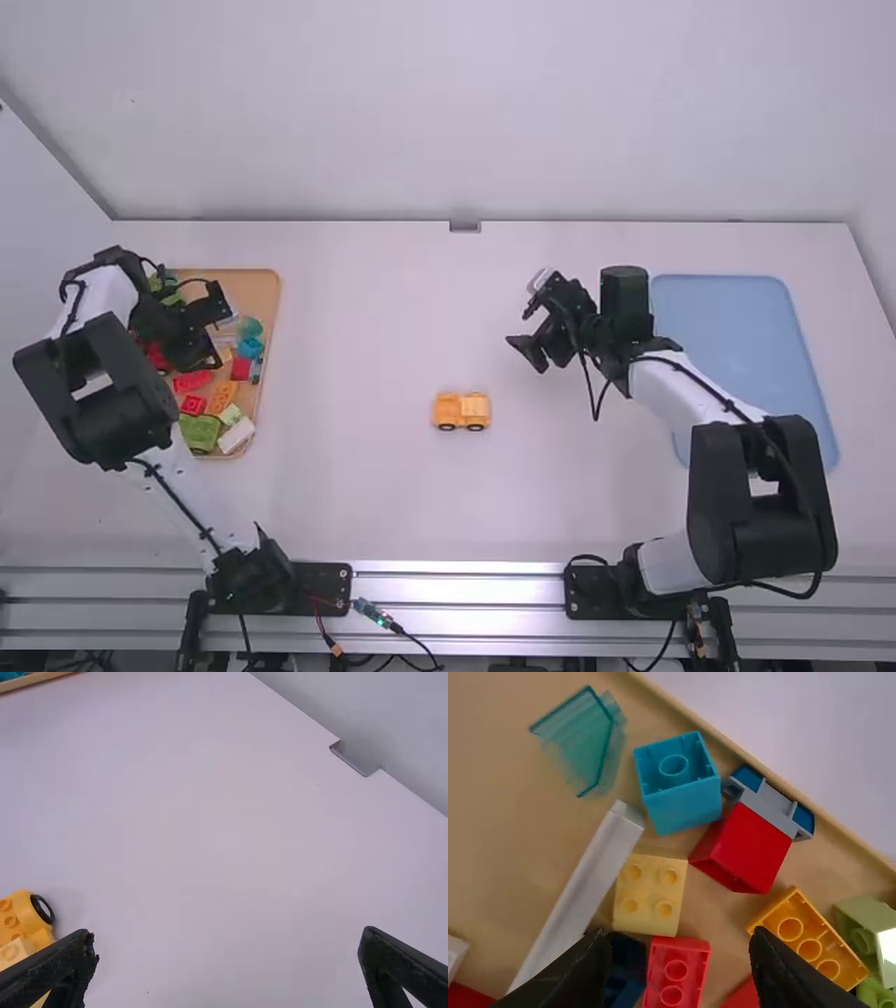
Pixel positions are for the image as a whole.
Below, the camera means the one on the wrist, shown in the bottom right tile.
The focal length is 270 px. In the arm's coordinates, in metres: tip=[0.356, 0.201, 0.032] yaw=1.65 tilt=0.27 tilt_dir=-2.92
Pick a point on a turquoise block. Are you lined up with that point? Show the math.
Turquoise block: at (683, 805)
Spot straight below the gripper: (682, 899)
Offset right in the image ≈ 0.001 m
Offset up in the image ≈ 0.045 m
Image right, in the arm's axes = (cos(yaw), sin(yaw)) = (cos(1.65), sin(1.65)) = (-0.079, 0.997)
Image up, in the arm's axes = (-sin(yaw), cos(yaw)) = (-0.997, -0.079)
Move = offset right × image right + offset up × image up = 0.001 × (-0.079, 0.997) + 0.045 × (-0.997, -0.079) = (-0.045, -0.003) m
New position = tip + move = (0.356, 0.201) + (-0.045, -0.003) = (0.311, 0.198) m
Distance to move = √((-0.045)² + (-0.003)²) = 0.045 m
Lined up (within 0.02 m)? 0.045 ≥ 0.02, so no
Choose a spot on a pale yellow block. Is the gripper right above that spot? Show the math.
Pale yellow block: at (649, 895)
Spot straight below the gripper: (682, 899)
Offset right in the image ≈ -0.016 m
Offset up in the image ≈ 0.003 m
Image right, in the arm's axes = (cos(yaw), sin(yaw)) = (cos(1.65), sin(1.65)) = (-0.079, 0.997)
Image up, in the arm's axes = (-sin(yaw), cos(yaw)) = (-0.997, -0.079)
Move = offset right × image right + offset up × image up = -0.016 × (-0.079, 0.997) + 0.003 × (-0.997, -0.079) = (-0.002, -0.016) m
New position = tip + move = (0.356, 0.201) + (-0.002, -0.016) = (0.354, 0.185) m
Distance to move = √((-0.002)² + (-0.016)²) = 0.016 m
Lined up (within 0.02 m)? 0.016 < 0.02, so yes
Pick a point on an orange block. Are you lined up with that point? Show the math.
Orange block: at (807, 937)
Spot straight below the gripper: (682, 899)
Offset right in the image ≈ 0.062 m
Offset up in the image ≈ -0.022 m
Image right, in the arm's axes = (cos(yaw), sin(yaw)) = (cos(1.65), sin(1.65)) = (-0.079, 0.997)
Image up, in the arm's axes = (-sin(yaw), cos(yaw)) = (-0.997, -0.079)
Move = offset right × image right + offset up × image up = 0.062 × (-0.079, 0.997) + (-0.022) × (-0.997, -0.079) = (0.017, 0.064) m
New position = tip + move = (0.356, 0.201) + (0.017, 0.064) = (0.373, 0.265) m
Distance to move = √(0.017² + 0.064²) = 0.066 m
Lined up (within 0.02 m)? 0.066 ≥ 0.02, so no
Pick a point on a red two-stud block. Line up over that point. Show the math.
Red two-stud block: at (675, 973)
Spot straight below the gripper: (682, 899)
Offset right in the image ≈ -0.005 m
Offset up in the image ≈ -0.045 m
Image right, in the arm's axes = (cos(yaw), sin(yaw)) = (cos(1.65), sin(1.65)) = (-0.079, 0.997)
Image up, in the arm's axes = (-sin(yaw), cos(yaw)) = (-0.997, -0.079)
Move = offset right × image right + offset up × image up = -0.005 × (-0.079, 0.997) + (-0.045) × (-0.997, -0.079) = (0.045, -0.001) m
New position = tip + move = (0.356, 0.201) + (0.045, -0.001) = (0.401, 0.200) m
Distance to move = √(0.045² + (-0.001)²) = 0.045 m
Lined up before the move (within 0.02 m)? 0.045 ≥ 0.02, so no
